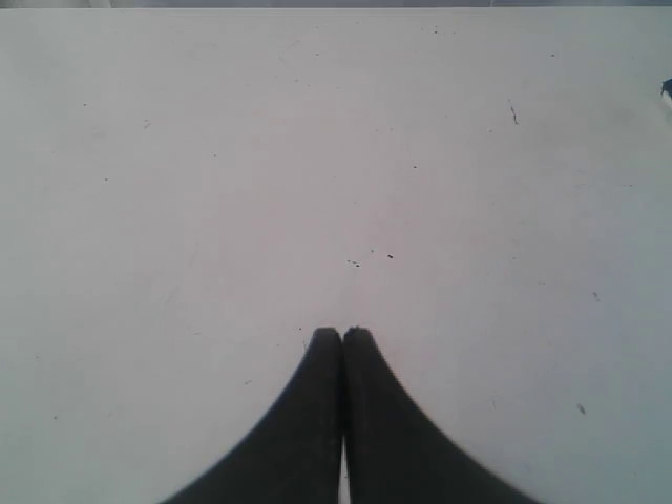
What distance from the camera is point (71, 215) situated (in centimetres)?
38.0

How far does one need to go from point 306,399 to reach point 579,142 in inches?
15.99

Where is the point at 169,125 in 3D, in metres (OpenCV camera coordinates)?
(-0.150, -0.094, 0.471)

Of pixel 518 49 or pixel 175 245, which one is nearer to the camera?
pixel 175 245

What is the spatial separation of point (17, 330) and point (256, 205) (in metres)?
0.17

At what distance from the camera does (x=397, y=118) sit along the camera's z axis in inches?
18.25

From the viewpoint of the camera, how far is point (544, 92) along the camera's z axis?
48.5 cm

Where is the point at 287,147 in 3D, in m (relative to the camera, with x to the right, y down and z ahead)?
(-0.040, -0.069, 0.437)

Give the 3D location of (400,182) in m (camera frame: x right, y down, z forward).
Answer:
(0.051, -0.036, 0.395)

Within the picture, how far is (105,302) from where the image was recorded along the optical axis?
12.49 inches

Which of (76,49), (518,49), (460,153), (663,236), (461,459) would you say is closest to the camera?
(461,459)

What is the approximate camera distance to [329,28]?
0.62 meters

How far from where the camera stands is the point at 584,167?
1.308 feet

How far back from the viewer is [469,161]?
41.1 cm

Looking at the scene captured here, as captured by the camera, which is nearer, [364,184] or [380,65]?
[364,184]

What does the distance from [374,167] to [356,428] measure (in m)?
0.34

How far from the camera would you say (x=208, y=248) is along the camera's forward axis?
349mm

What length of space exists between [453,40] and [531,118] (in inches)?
6.83

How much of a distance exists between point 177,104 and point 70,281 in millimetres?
228

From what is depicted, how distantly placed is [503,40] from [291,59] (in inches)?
9.20

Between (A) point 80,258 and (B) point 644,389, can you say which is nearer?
(B) point 644,389

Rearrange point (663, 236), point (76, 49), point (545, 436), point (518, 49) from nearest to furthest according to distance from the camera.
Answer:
1. point (545, 436)
2. point (663, 236)
3. point (518, 49)
4. point (76, 49)

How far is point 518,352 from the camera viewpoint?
280mm
